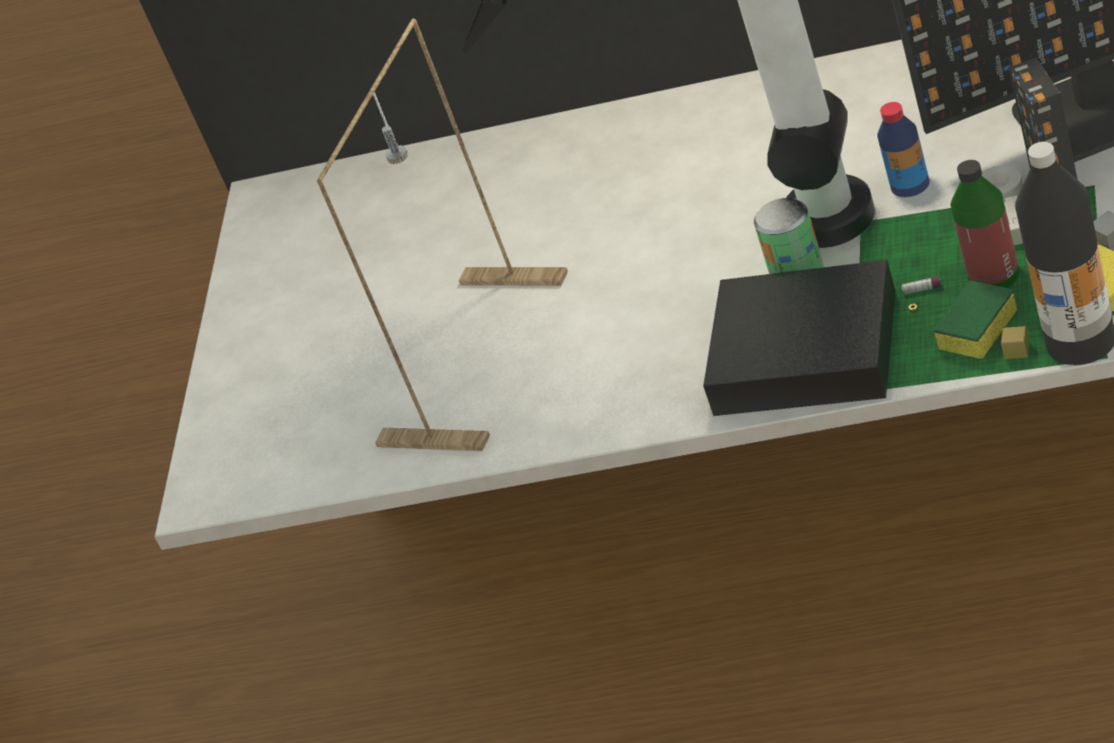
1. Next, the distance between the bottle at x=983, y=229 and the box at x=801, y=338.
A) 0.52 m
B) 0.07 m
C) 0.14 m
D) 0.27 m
D) 0.27 m
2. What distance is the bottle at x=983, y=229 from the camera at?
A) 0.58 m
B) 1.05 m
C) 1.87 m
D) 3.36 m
D) 3.36 m
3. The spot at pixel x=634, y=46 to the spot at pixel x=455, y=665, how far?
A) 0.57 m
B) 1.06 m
B) 1.06 m
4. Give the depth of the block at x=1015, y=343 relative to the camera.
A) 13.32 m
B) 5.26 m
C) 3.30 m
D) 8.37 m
C) 3.30 m
